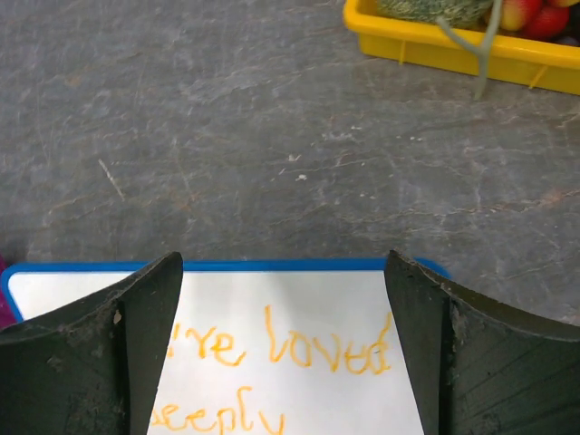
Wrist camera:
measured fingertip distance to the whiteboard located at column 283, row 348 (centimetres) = 10
